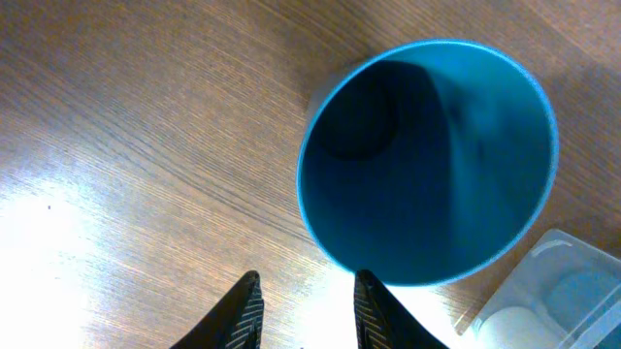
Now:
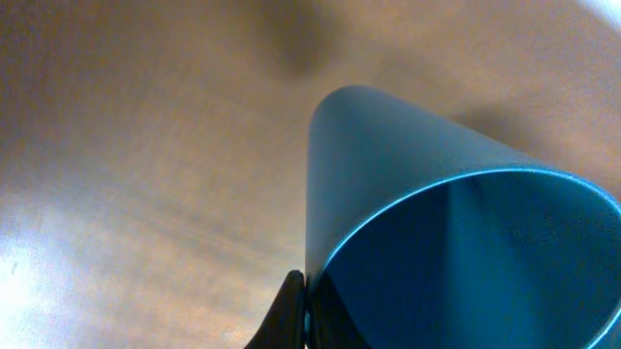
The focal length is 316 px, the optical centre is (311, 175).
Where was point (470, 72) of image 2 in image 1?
[573, 26]
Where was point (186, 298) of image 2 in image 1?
[217, 258]
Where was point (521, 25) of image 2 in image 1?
out of view
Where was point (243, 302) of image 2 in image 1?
[275, 269]
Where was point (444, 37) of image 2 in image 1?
out of view
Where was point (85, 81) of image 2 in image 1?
[119, 13]
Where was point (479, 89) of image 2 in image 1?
[581, 49]
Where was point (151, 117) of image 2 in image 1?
[189, 60]
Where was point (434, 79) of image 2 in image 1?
[524, 34]
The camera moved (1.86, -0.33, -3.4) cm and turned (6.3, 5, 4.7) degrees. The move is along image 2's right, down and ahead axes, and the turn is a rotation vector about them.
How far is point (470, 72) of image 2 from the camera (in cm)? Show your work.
Match in image 1: (573, 26)
Lens distortion: small
With the camera's turn undone = (573, 26) rotated by (-6.3, -5, -4.7) degrees = (509, 57)
Shift in x = 509 - 470 = 39 px
Pixels from centre = 509 - 311 = 198 px
Depth = (focal length * move right - pixels from centre * move ahead) / shift = (316 * 1.86 - 198 * (-3.4)) / 39 = (587.76 - (-673.2)) / 39 = 1260.96 / 39 = 32.3 cm
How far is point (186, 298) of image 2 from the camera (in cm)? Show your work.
Match in image 1: (217, 258)
Lens distortion: small
With the camera's turn undone = (217, 258) rotated by (-6.3, -5, -4.7) degrees = (191, 309)
Shift in y = 309 - 298 = 11 px
Pixels from centre = 309 - 175 = 134 px
Depth = (focal length * move down - pixels from centre * move ahead) / shift = (316 * (-0.33) - 134 * (-3.4)) / 11 = (-104.28 - (-455.6)) / 11 = 351.32 / 11 = 31.9 cm
